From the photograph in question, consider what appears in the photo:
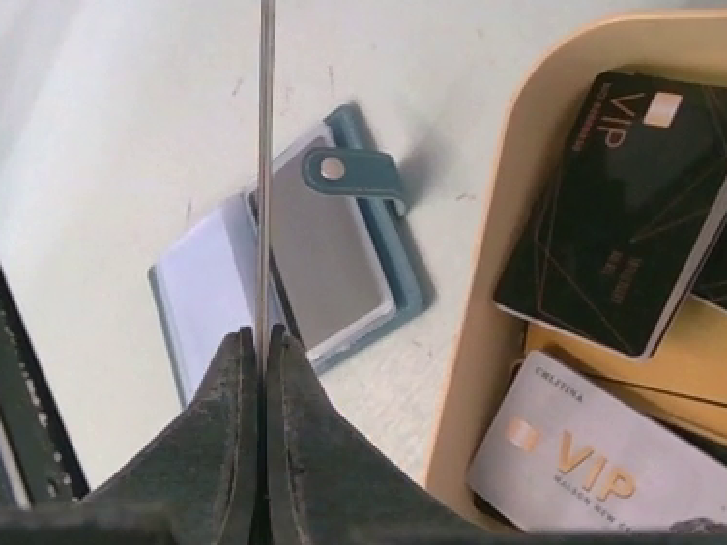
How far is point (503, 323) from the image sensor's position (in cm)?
28.7

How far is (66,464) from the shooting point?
1.638ft

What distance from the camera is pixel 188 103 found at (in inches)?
17.90

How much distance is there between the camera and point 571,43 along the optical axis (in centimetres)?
26.4

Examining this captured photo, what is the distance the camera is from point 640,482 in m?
0.26

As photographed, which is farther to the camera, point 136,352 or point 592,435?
point 136,352

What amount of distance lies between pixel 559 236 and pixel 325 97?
15.8 centimetres

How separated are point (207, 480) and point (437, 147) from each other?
27.5 cm

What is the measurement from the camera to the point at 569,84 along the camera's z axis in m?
0.28

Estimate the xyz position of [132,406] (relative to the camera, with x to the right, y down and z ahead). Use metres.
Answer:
(-0.131, 0.076, 0.460)

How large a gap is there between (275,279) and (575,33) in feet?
0.58

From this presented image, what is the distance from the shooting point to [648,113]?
26.9cm

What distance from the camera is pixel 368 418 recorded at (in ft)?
1.16

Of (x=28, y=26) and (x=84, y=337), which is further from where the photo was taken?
(x=28, y=26)

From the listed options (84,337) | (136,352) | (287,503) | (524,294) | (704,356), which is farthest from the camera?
(84,337)

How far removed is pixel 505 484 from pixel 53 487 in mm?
331

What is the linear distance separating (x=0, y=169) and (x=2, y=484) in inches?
9.08

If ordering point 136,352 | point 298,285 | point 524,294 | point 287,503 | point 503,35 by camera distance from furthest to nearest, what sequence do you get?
point 136,352 → point 298,285 → point 503,35 → point 524,294 → point 287,503

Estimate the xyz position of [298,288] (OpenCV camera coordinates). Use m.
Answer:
(-0.030, 0.007, 0.374)

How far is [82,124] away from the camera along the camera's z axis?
52.7cm

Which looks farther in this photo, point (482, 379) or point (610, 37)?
point (482, 379)

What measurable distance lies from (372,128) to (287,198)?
2.02 inches

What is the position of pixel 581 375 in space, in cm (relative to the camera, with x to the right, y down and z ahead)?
(6.7, 3.2, 27.2)
